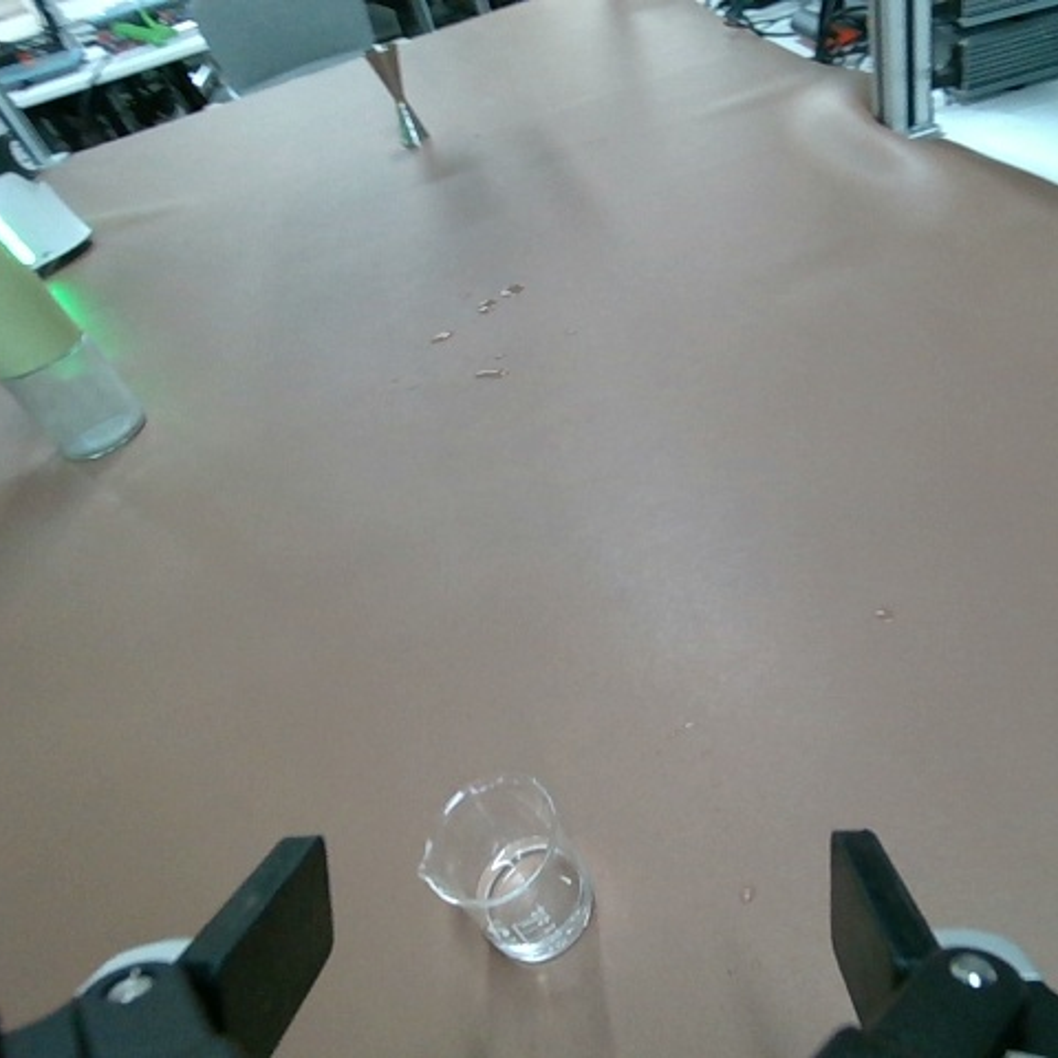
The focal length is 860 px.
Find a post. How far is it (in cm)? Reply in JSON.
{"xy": [907, 69], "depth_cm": 74.5}
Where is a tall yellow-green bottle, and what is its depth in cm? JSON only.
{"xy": [29, 309], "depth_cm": 63.1}
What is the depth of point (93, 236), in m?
1.168
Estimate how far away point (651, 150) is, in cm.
91.6
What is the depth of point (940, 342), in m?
0.552
